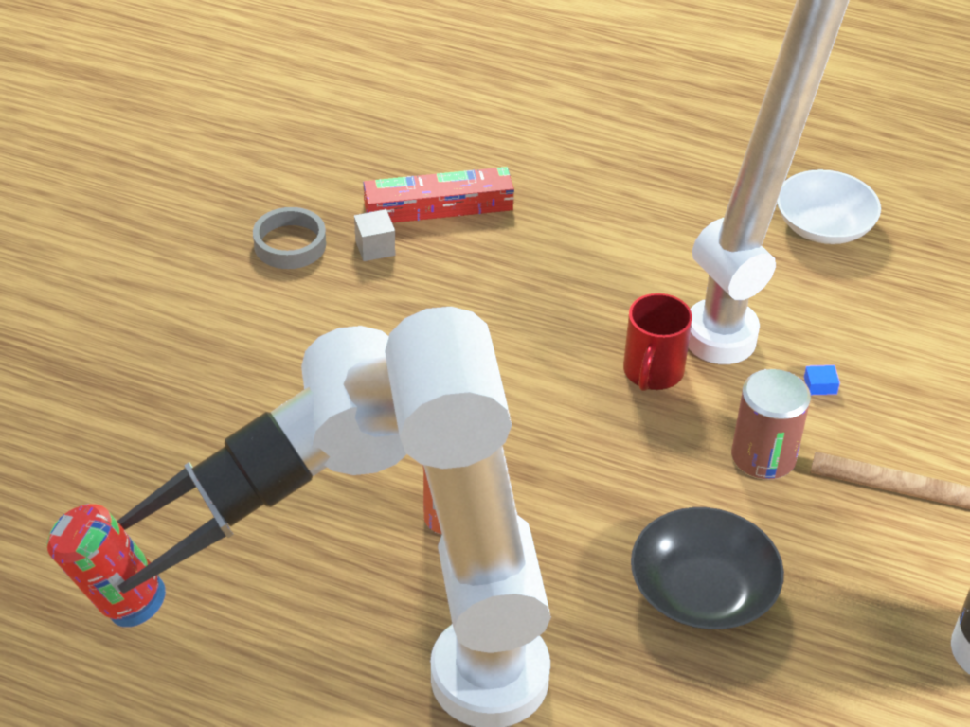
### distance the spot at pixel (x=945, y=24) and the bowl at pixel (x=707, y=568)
approx 3.7 feet

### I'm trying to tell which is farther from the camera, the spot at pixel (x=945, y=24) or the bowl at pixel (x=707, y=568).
The more distant is the spot at pixel (x=945, y=24).

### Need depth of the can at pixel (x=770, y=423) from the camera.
Somewhere near 6.0 feet.

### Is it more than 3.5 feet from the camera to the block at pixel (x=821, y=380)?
Yep.

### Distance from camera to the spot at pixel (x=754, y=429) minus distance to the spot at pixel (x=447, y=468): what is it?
Estimated 1.5 feet.

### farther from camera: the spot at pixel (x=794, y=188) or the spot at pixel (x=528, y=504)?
Probably the spot at pixel (x=794, y=188).

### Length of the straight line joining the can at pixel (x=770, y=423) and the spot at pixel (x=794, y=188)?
It's about 1.6 feet.

